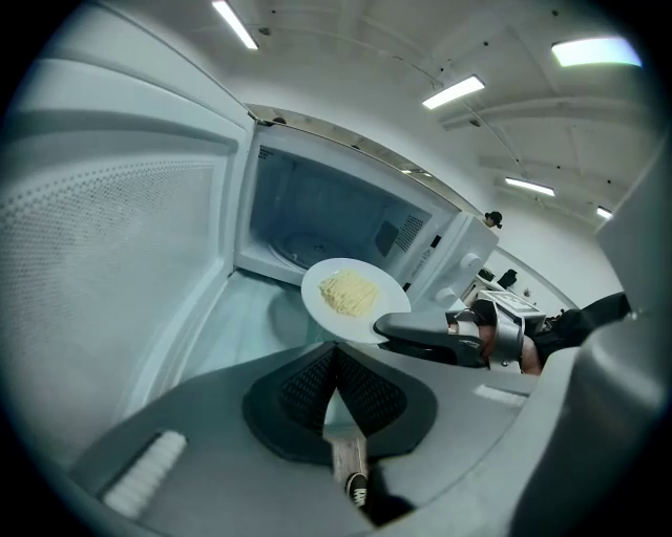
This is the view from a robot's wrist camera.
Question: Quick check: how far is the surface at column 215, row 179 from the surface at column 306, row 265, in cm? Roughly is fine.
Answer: 19

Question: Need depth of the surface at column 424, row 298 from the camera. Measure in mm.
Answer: 257

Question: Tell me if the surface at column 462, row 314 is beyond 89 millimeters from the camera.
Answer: Yes.

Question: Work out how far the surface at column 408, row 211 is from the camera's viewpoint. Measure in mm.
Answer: 288

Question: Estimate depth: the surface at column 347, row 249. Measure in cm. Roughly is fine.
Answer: 44

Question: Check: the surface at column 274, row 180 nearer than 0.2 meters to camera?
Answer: No.

